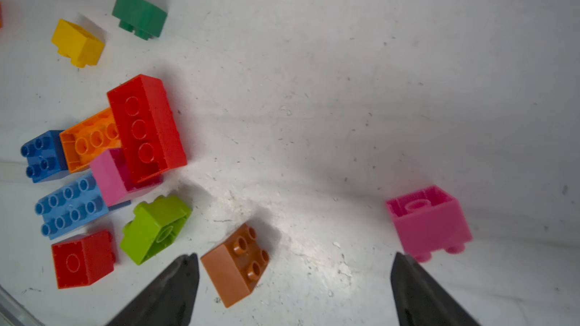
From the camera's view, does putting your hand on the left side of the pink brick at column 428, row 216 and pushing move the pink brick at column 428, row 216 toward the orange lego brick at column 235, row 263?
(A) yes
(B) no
B
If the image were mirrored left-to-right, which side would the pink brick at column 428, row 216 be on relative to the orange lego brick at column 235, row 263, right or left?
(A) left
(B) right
A
